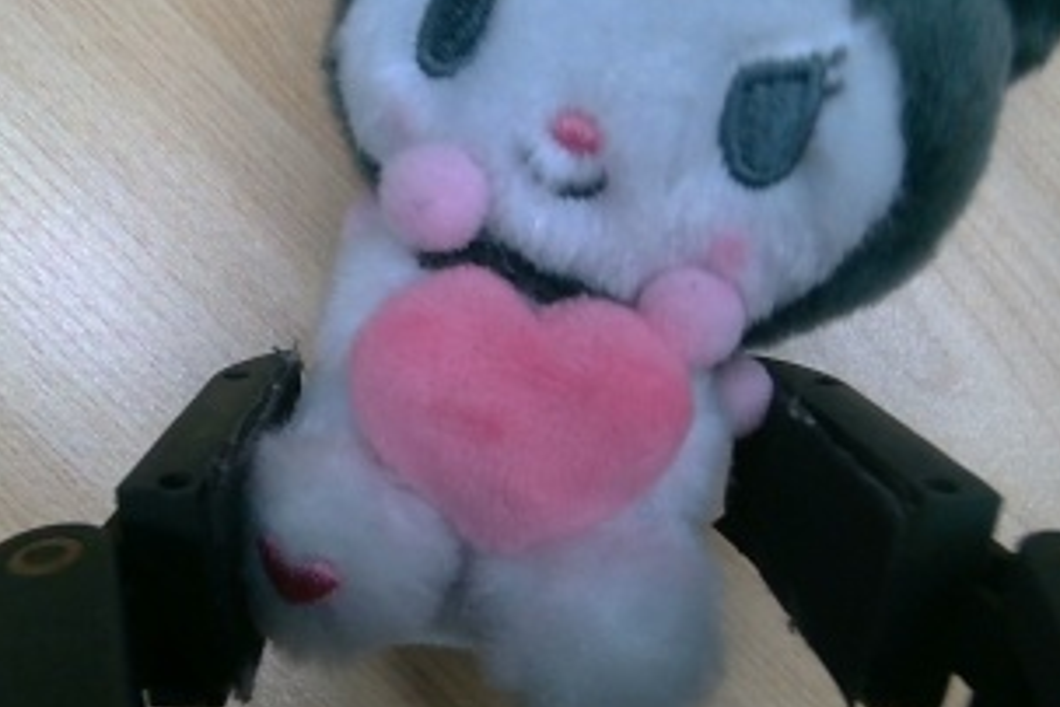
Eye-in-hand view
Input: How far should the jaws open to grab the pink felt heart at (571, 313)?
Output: About 0.031 m
